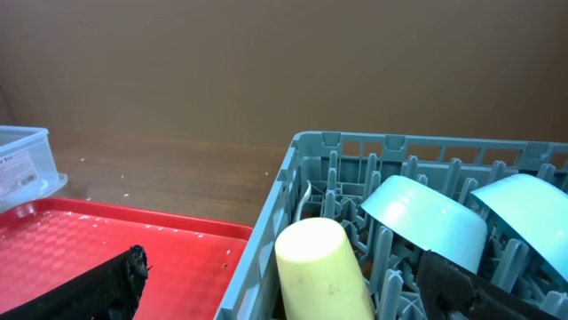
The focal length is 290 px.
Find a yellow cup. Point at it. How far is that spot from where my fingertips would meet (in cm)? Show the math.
Where the fingertips would meet: pixel (280, 264), depth ~ 9.5 cm
Yellow cup: pixel (322, 283), depth ~ 20.5 cm
Ahead = object depth - fingertip depth = 20.5 - 9.5 = 11.0 cm
Right of the fingertips ~ 3.0 cm
Down from the fingertips ~ 5.4 cm
Straight-line distance = sqrt(ahead**2 + right**2 + down**2) = sqrt(11.0**2 + 3.0**2 + 5.4**2) = 12.6 cm
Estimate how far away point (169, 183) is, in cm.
52.7
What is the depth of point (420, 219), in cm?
24.4
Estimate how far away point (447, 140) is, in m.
0.414
